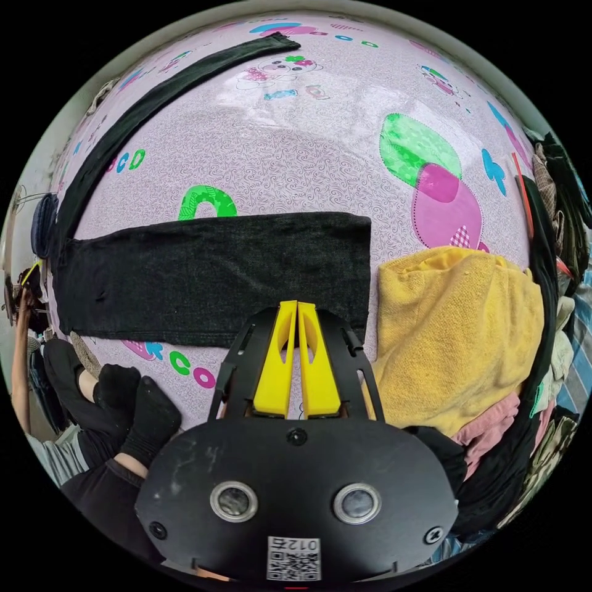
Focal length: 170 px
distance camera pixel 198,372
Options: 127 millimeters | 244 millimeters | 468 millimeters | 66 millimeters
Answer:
244 millimeters
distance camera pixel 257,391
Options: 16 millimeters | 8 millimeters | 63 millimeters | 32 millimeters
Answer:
63 millimeters
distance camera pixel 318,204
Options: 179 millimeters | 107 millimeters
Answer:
179 millimeters
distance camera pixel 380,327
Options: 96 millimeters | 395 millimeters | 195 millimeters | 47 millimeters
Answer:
195 millimeters
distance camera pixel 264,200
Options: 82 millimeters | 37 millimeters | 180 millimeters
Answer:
180 millimeters
